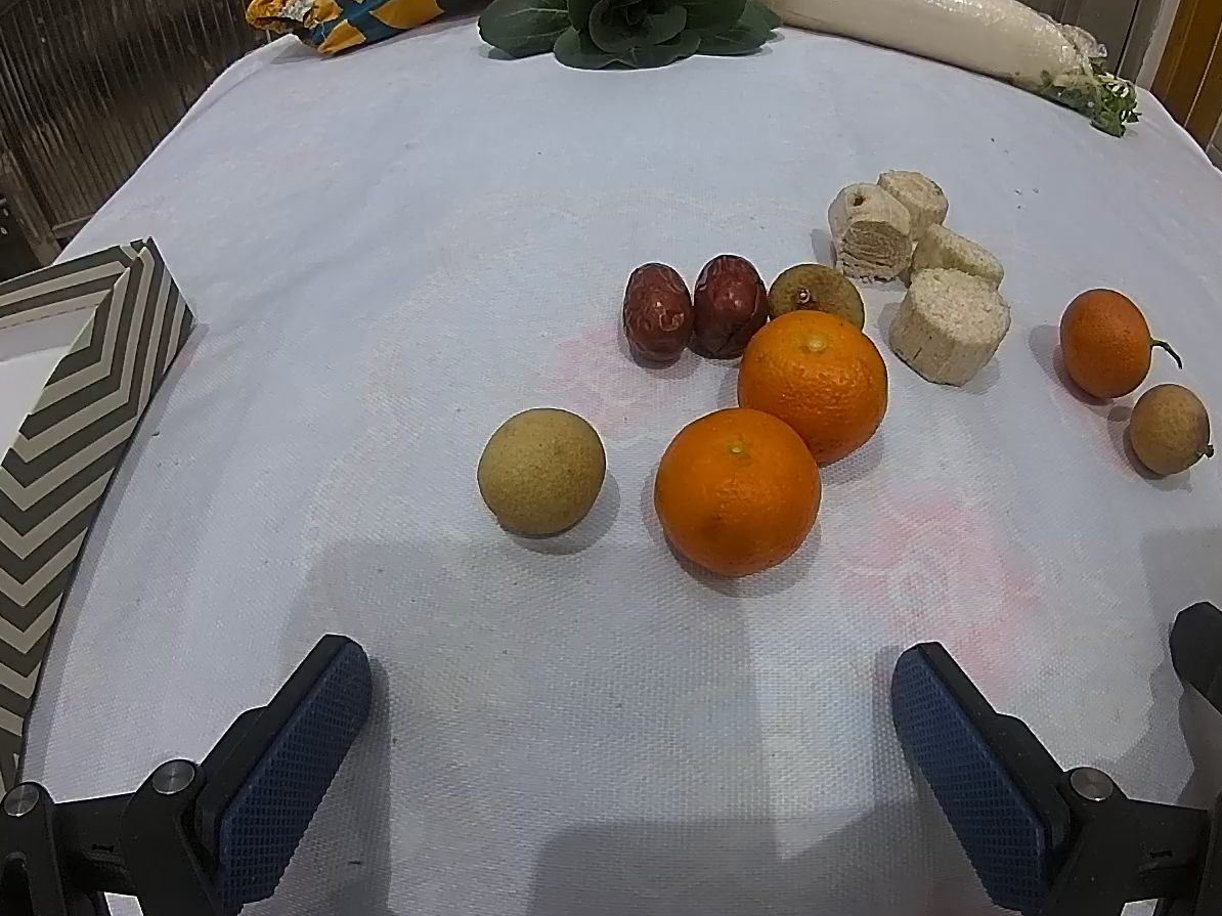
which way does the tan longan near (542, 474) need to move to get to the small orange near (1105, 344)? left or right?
right

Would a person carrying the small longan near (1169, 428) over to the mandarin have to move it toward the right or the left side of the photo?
left

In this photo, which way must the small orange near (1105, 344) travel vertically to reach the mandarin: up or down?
down

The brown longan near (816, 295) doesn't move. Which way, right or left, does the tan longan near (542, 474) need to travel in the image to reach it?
right

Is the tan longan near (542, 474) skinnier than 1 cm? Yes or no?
no

